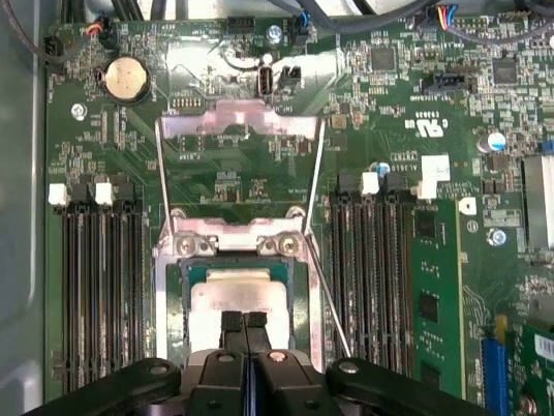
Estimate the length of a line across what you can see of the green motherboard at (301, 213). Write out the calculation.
Physical size ≈ 22.5 cm
Endpoints: (46, 209), (536, 218)
Size in the image = √((536 - 46)² + (218 - 209)²) = 490 px
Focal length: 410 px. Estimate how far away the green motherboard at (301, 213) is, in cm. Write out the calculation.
Depth = focal length × physical size / size in the image = 410 × 22.5 / 490 = 18.8 cm
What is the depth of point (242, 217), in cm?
19.1
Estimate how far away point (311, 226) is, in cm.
19.0
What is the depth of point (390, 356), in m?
0.184
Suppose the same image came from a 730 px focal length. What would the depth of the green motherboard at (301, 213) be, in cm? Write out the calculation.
Depth = focal length × physical size / size in the image = 730 × 22.5 / 490 = 33.5 cm
